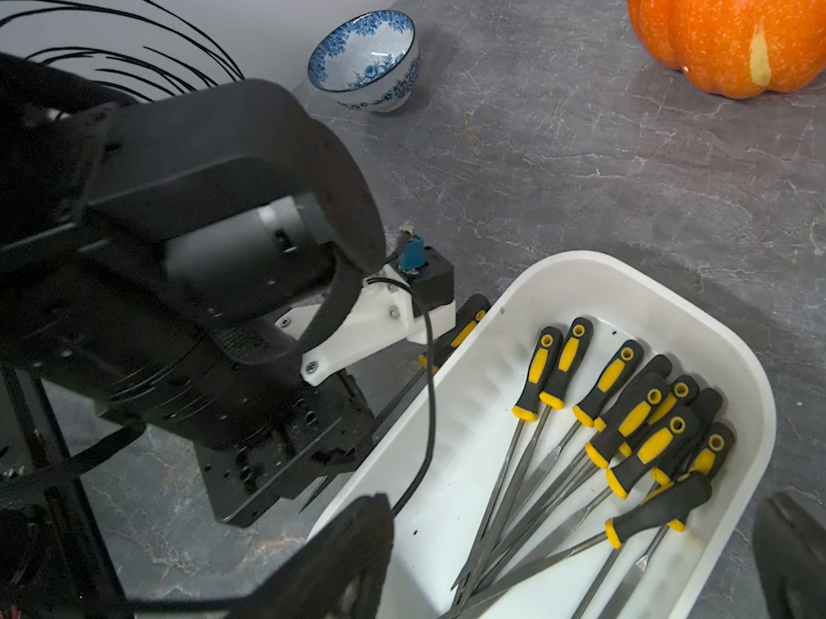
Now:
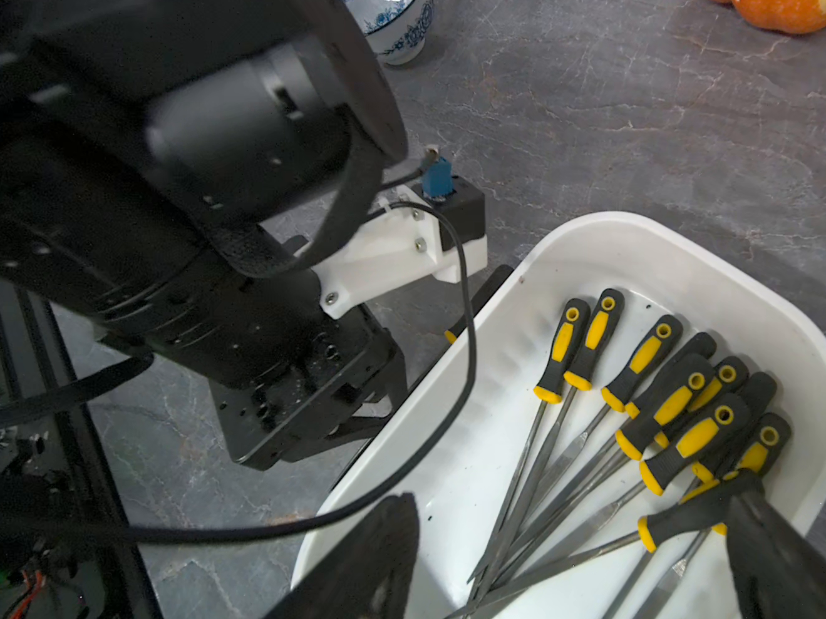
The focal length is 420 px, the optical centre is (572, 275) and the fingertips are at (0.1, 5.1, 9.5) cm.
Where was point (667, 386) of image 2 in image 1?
[630, 402]
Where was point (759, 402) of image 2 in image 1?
[708, 414]
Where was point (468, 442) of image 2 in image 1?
[452, 461]
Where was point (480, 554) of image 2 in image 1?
[463, 562]
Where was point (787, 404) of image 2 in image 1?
[731, 415]
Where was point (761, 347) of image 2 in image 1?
[709, 366]
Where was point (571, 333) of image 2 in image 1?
[546, 358]
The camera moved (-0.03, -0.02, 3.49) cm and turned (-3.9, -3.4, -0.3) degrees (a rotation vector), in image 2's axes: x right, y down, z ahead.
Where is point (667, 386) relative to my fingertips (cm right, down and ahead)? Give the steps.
Same point in image 1: (630, 402)
Lens distortion: small
Corrected for the turn = (630, 402) rotated by (3.9, 3.4, 0.3) degrees = (654, 373)
Parallax in x = 654 - 667 = -13 px
Pixels from centre = 654 - 572 = 82 px
Depth = (focal length * move right - pixels from centre * move ahead) / parallax = (420 * (-0.03) - 82 * 3.49) / (-13) = (-12.6 - 286.18) / (-13) = -298.78 / (-13) = 23.0 cm
Right of the camera ~ 5.2 cm
Down from the camera ~ 5.7 cm
Offset = (right, down, depth) - fingertips = (5.2, 5.7, 23.0) - (0.1, 5.1, 9.5) = (5.1, 0.6, 13.5) cm
Would closing now pinch that exact spot? no
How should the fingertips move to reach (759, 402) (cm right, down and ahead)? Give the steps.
Same point in image 1: (708, 414)
Lens distortion: small
Corrected for the turn = (708, 414) rotated by (3.9, 3.4, 0.3) degrees = (732, 386)
Parallax in x = 732 - 759 = -27 px
Pixels from centre = 732 - 572 = 160 px
Depth = (focal length * move right - pixels from centre * move ahead) / parallax = (420 * (-0.03) - 160 * 3.49) / (-27) = (-12.6 - 558.4) / (-27) = -571 / (-27) = 21.1 cm
Right of the camera ~ 9.4 cm
Down from the camera ~ 6.0 cm
Offset = (right, down, depth) - fingertips = (9.4, 6.0, 21.1) - (0.1, 5.1, 9.5) = (9.3, 0.9, 11.6) cm
Would closing now pinch that exact spot? no
